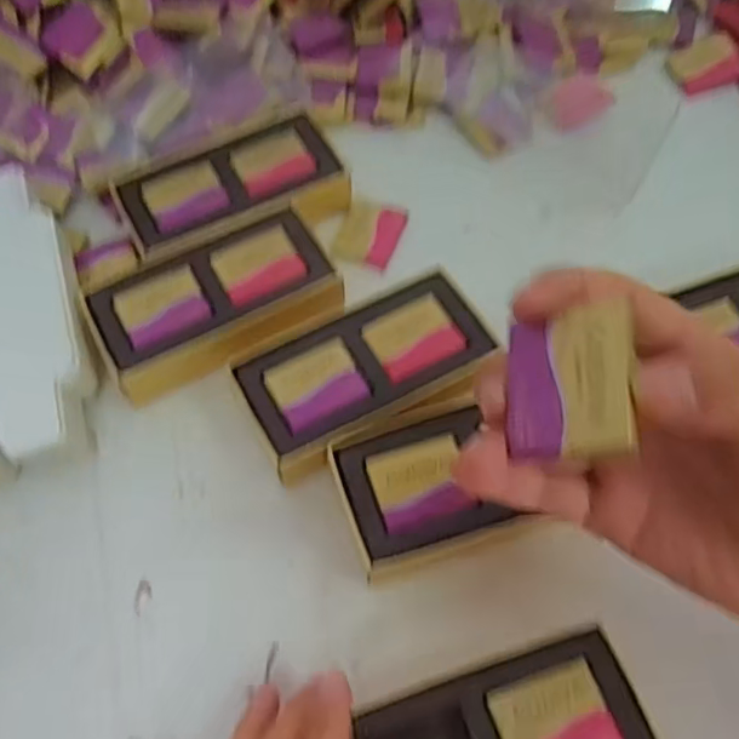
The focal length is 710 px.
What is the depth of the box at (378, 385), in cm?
33.0
